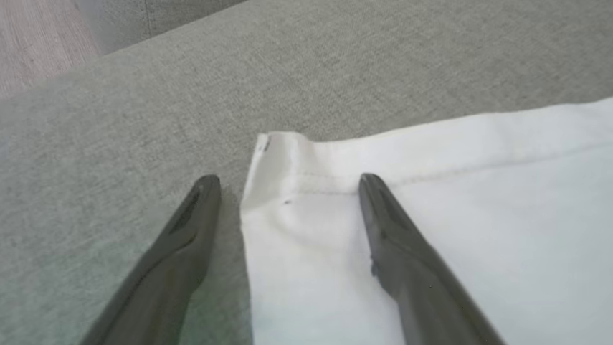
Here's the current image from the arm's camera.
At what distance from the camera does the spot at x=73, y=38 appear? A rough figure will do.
59 centimeters
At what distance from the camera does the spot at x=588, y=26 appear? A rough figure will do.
14 centimeters
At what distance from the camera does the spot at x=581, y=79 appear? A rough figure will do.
13 centimeters
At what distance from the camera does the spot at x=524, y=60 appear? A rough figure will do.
13 centimeters
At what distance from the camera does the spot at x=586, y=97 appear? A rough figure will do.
12 centimeters
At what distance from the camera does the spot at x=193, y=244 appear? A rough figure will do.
8 centimeters
